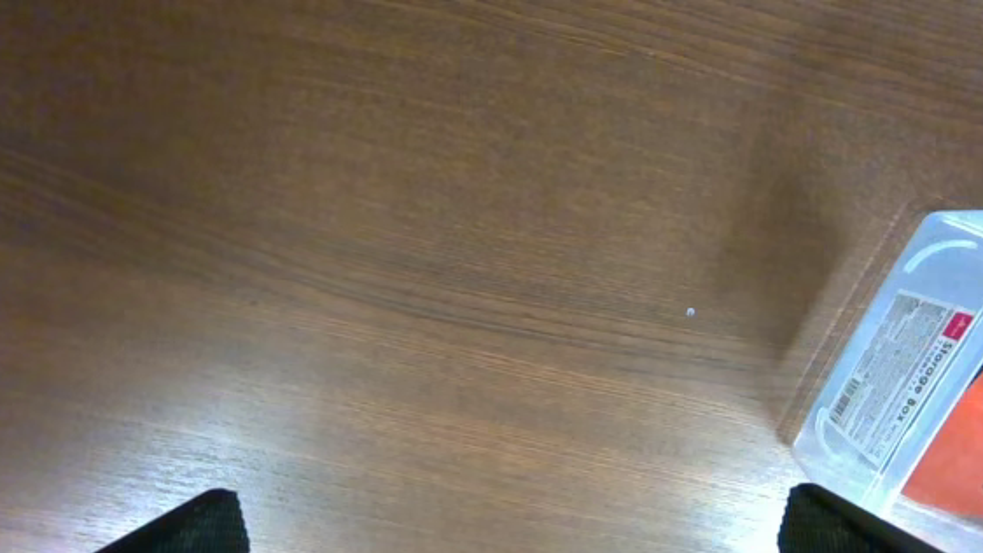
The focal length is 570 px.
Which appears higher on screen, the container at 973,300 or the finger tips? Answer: the container at 973,300
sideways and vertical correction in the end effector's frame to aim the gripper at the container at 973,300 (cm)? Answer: 19.7 cm to the right, 2.8 cm down
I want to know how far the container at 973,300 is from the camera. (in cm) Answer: approx. 24.2 cm
